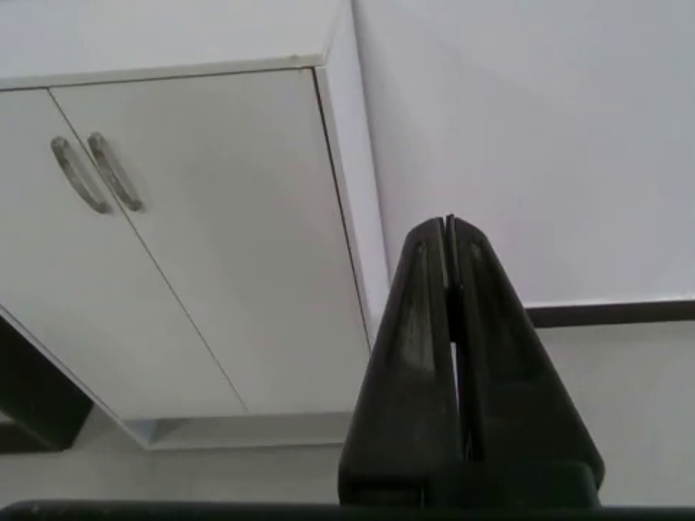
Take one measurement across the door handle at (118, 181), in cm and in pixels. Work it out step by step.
Real size: about 11.4 cm
Edges: (90, 134), (135, 210)
Apparent size = sqrt((135 - 90)^2 + (210 - 134)^2) = 88 px
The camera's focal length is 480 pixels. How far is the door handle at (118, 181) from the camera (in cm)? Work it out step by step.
Distance = focal length * real size / apparent size = 480 * 11.4 / 88 = 62.2 cm
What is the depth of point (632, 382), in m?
1.093
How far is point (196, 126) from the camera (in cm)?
53.7
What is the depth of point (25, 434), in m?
1.063
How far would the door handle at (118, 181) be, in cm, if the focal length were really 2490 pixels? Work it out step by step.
Distance = focal length * real size / apparent size = 2490 * 11.4 / 88 = 322.6 cm
